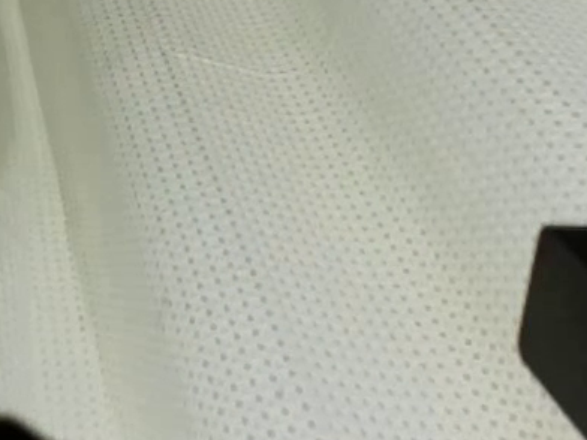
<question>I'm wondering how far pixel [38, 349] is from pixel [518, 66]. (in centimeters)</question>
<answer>29.9 centimeters</answer>
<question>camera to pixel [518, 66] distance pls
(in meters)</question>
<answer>0.609 meters</answer>
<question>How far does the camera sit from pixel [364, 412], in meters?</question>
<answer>0.509 meters</answer>
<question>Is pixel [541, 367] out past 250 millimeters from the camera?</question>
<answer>nope</answer>
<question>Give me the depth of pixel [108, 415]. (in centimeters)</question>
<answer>57.2 centimeters</answer>
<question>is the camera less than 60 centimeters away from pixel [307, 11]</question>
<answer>nope</answer>
